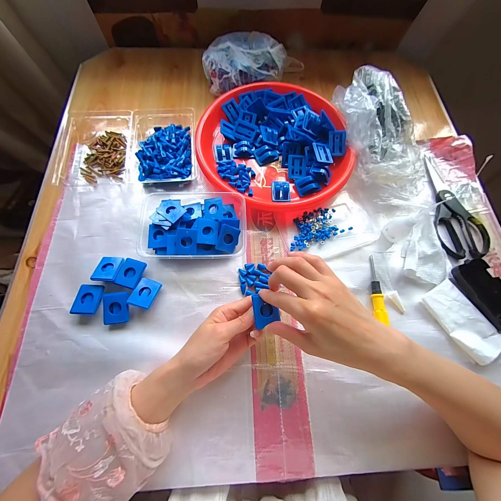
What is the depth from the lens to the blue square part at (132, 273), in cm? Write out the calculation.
Opposite edges: (136, 260), (124, 287)
True size across the line of sight ≈ 4.7 cm
Apparent size = √((136 − 124)² + (287 − 260)²) = 30 px
Focal length ≈ 220 px
Distance from the camera = focal length × true size ÷ apparent size = 220 × 4.7 ÷ 30 = 34.5 cm
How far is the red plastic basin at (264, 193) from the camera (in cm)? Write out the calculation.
Opposite edges: (195, 153), (355, 153)
True size across the line of sight ≈ 31.0 cm
Apparent size = 355 − 195 = 160 px
Distance from the camera = focal length × true size ÷ apparent size = 220 × 31.0 ÷ 160 = 42.6 cm
